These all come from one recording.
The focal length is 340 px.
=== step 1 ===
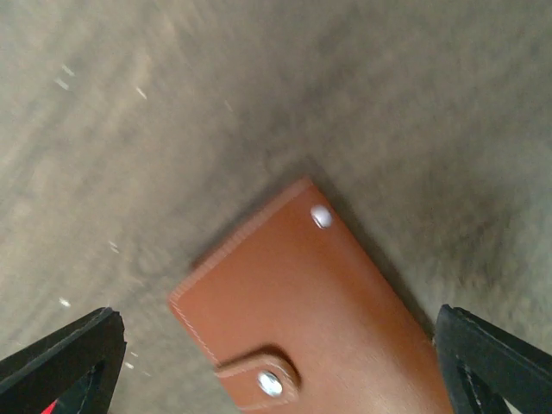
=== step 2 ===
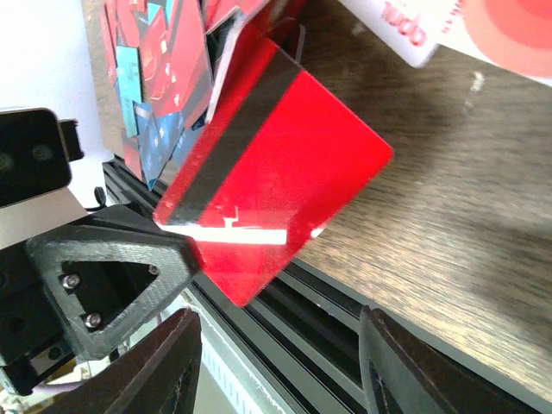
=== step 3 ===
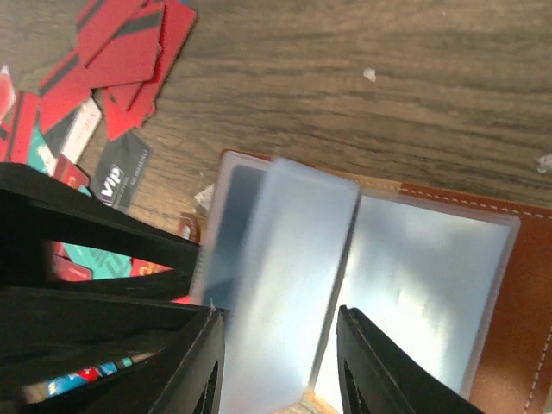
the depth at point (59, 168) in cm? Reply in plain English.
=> Roughly 29.1 cm from the viewpoint.
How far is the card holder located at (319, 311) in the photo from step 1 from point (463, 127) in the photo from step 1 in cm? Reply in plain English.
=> Approximately 7.5 cm.
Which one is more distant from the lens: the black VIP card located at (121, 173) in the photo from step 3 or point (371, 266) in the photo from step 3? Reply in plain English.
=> That would be the black VIP card located at (121, 173) in the photo from step 3.
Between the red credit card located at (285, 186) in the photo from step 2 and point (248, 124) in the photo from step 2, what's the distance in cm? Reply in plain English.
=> That's roughly 2.3 cm.
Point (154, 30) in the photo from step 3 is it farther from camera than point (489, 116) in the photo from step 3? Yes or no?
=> yes
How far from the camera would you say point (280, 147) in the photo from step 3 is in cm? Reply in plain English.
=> About 17.4 cm.
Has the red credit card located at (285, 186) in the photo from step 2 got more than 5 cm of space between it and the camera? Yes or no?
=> yes
